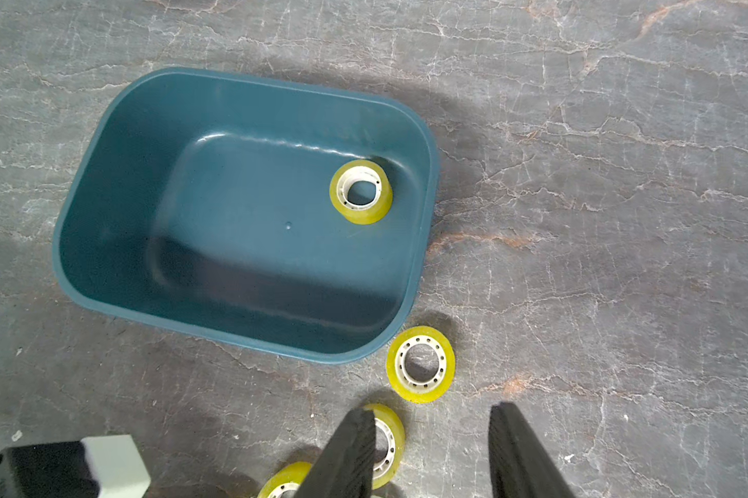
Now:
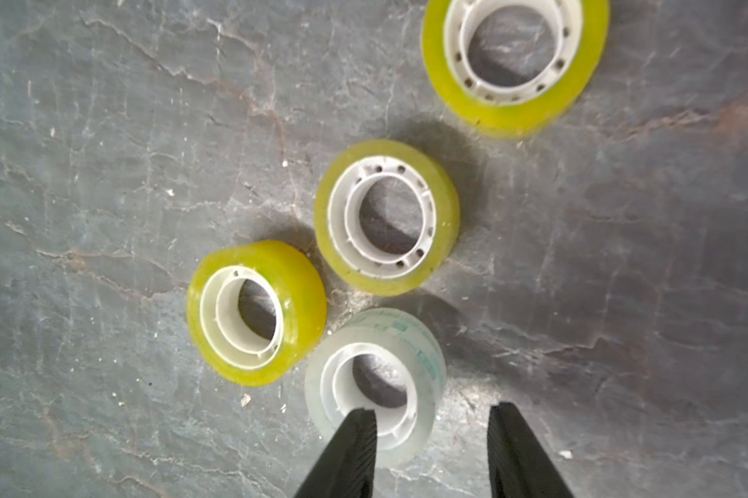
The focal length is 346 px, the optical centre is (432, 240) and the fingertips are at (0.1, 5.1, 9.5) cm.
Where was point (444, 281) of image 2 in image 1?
[399, 475]
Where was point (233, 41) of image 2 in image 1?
[287, 352]
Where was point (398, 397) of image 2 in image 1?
out of view
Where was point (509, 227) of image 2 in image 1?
[428, 442]
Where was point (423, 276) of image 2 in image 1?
[390, 475]
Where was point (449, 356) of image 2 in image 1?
out of view
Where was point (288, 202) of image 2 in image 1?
[313, 438]
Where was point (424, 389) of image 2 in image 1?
out of view
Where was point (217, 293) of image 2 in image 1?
out of view
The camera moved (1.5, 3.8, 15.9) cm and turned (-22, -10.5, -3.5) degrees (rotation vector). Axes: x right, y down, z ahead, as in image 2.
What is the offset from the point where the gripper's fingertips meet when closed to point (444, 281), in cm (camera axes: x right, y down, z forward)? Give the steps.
Match in image 1: (399, 475)
Lens distortion: small, but non-square pixels can throw off triangulation
Depth by eye ≈ 12.3 cm
Right of the camera = (x − centre x) × depth ÷ focal length = (444 − 432) × 12.3 ÷ 346 = 0.4 cm
Down from the camera = (y − centre y) × depth ÷ focal length = (281 − 240) × 12.3 ÷ 346 = 1.5 cm
Offset = (right, down, depth) − fingertips = (0.4, 1.5, 12.3) − (0.1, 5.1, 9.5) = (0.3, -3.6, 2.8) cm
Between the fingers? no
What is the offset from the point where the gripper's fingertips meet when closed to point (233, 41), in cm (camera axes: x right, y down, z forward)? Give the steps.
Match in image 1: (287, 352)
Lens distortion: small, but non-square pixels can throw off triangulation
Depth by eye ≈ 13.2 cm
Right of the camera ≈ -7.6 cm
Down from the camera ≈ -7.1 cm
Offset = (right, down, depth) − fingertips = (-7.6, -7.1, 13.2) − (0.1, 5.1, 9.5) = (-7.7, -12.2, 3.7) cm
Between the fingers? no
